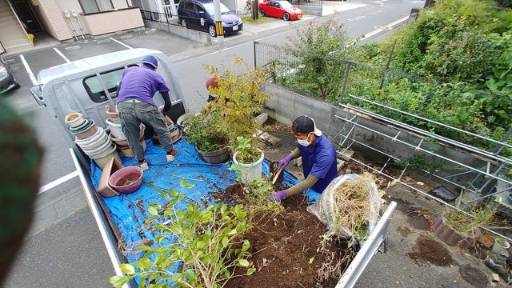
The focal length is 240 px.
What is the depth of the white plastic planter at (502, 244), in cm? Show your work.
Edge pixels: (492, 245), (510, 245)
Physical size ≈ 22.7 cm
Size in the image = 510 - 492 = 18 px
Depth = focal length * physical size / size in the image = 240 * 22.7 / 18 = 302.7 cm
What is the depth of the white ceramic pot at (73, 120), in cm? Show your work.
Edge pixels: (64, 119), (84, 119)
Physical size ≈ 30.3 cm
Size in the image = 84 - 64 = 20 px
Depth = focal length * physical size / size in the image = 240 * 30.3 / 20 = 363.6 cm
